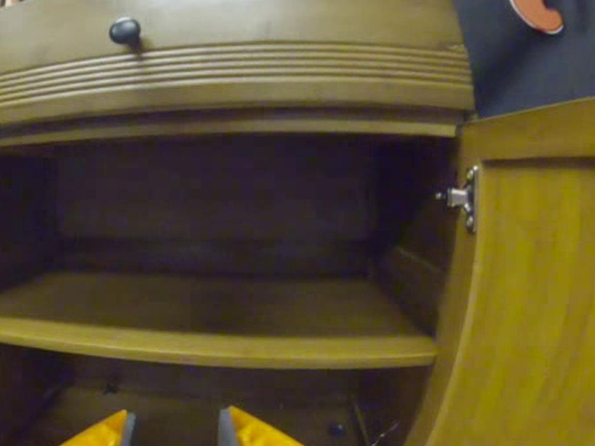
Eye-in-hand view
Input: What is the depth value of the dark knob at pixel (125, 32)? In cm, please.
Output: Roughly 26.6 cm.
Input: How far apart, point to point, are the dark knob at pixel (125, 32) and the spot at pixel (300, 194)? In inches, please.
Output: Roughly 15.9 in.
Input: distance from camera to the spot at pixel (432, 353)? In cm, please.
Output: Roughly 36.8 cm.
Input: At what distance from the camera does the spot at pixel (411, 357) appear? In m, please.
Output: Roughly 0.369 m.
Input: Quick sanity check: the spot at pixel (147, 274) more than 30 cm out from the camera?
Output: Yes.
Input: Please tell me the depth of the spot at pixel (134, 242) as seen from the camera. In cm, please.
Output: Roughly 61.5 cm.
